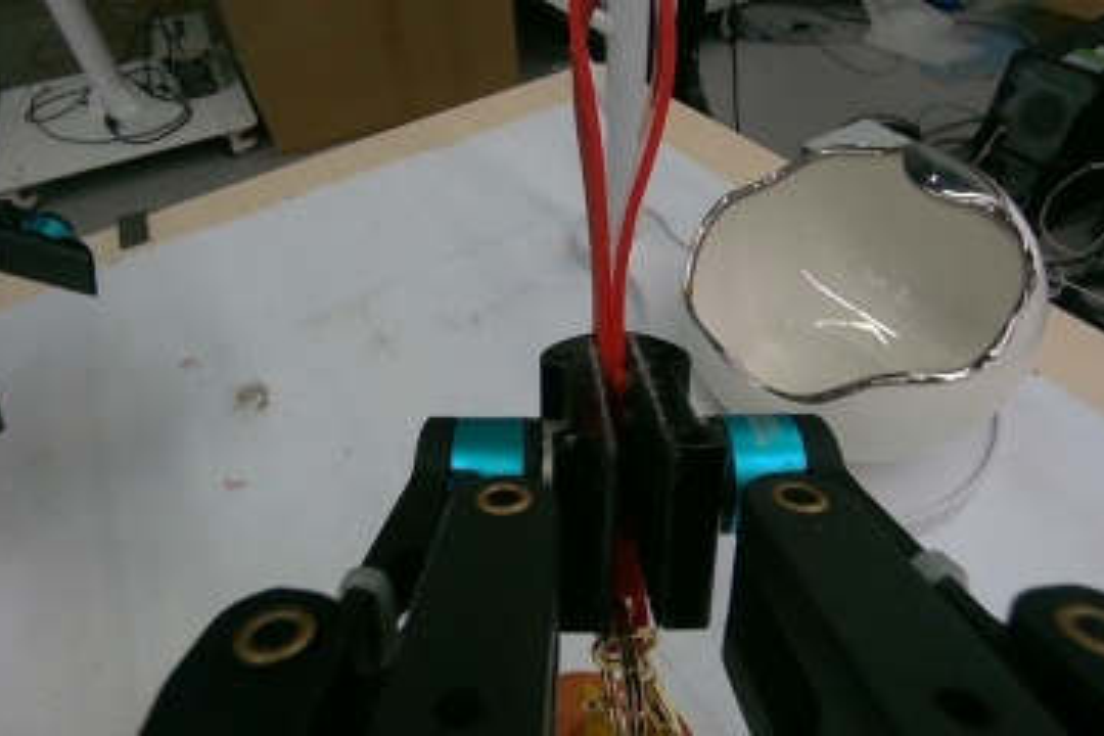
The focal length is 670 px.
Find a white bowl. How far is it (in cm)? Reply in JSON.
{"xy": [866, 302], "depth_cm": 30.6}
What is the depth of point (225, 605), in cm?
27.3
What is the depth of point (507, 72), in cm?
197.7
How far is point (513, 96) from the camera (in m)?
0.61
